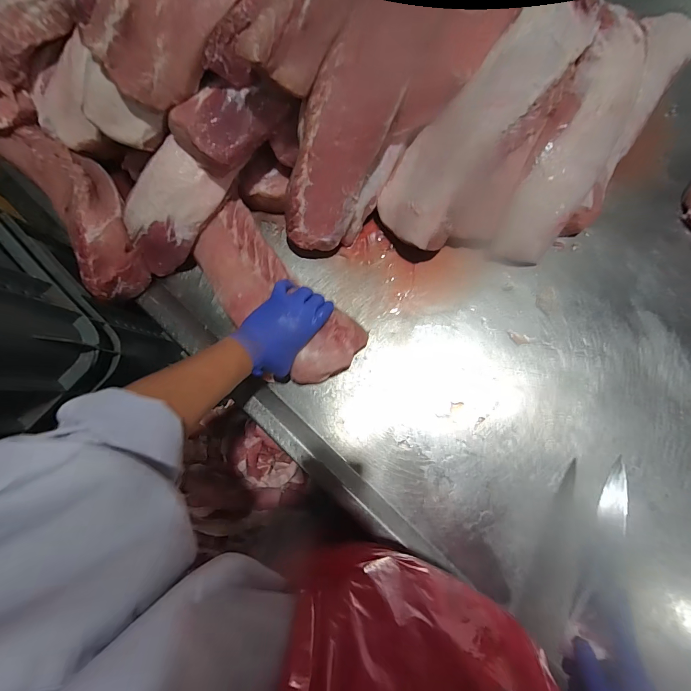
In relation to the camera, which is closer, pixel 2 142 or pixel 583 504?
pixel 583 504

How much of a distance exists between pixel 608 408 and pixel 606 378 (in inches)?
1.87

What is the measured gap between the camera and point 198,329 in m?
0.616

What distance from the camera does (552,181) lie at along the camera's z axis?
1.690 feet

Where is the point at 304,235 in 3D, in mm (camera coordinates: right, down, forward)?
(-65, -178, 576)

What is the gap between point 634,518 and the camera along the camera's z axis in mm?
516

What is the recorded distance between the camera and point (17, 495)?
23.4 cm

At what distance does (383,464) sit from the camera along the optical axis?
1.830ft

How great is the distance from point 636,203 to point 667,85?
206 millimetres

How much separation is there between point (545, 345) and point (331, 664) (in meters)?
0.537

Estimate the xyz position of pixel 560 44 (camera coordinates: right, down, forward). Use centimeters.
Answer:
(30.4, -42.6, 49.6)

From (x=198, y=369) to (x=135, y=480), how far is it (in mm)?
176

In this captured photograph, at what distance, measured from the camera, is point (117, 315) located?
0.625 meters

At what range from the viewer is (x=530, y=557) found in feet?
1.692

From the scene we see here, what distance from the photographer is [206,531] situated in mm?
685

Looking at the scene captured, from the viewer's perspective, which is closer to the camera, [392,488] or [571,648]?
[571,648]

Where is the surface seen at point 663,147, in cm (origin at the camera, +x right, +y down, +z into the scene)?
(54.4, -33.7, 58.7)

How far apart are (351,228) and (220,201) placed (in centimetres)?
21.3

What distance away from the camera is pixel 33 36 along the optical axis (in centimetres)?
58.6

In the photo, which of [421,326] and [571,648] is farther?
[421,326]

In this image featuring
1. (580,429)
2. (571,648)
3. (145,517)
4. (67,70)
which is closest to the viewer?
(145,517)

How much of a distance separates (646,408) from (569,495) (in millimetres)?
188

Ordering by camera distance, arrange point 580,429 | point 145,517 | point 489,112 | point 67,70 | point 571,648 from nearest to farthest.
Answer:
point 145,517 → point 571,648 → point 489,112 → point 580,429 → point 67,70
